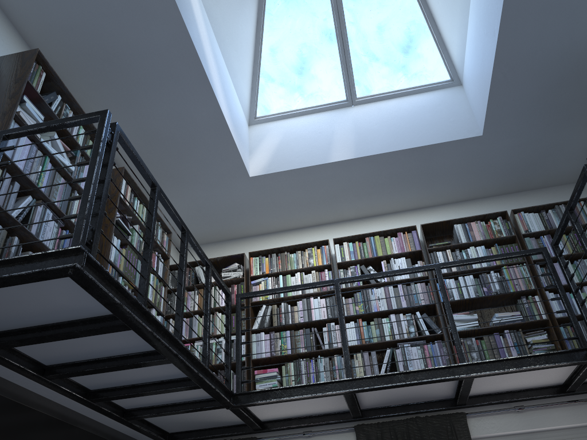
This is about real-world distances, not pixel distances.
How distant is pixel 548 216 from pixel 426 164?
130cm

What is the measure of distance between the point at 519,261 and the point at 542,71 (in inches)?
68.4

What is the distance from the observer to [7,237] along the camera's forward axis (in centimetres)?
270

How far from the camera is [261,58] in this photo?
5.08 meters

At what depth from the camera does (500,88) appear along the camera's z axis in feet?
14.0

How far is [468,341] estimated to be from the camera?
4.41 meters

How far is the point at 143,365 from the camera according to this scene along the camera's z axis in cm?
301

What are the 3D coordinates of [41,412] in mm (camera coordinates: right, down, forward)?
(-1619, 1367, 3264)

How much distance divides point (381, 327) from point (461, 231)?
1.29 metres

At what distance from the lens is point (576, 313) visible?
438 centimetres

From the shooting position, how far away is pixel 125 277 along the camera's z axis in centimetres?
385

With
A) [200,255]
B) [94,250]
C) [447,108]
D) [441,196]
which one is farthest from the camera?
[441,196]

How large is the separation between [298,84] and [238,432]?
3374 mm

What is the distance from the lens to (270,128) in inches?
208

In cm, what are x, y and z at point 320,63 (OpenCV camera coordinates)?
(27, -136, 510)

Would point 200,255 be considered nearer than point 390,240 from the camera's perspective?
Yes

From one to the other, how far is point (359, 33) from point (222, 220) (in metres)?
2.39

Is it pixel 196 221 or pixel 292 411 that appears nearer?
pixel 292 411

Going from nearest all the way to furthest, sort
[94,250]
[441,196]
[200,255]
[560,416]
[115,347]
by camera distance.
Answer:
[94,250] → [115,347] → [200,255] → [560,416] → [441,196]

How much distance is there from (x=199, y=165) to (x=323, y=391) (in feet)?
7.52

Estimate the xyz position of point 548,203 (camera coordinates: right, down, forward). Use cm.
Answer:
(251, 4, 501)

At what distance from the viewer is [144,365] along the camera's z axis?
3.01 meters

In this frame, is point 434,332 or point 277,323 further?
point 277,323
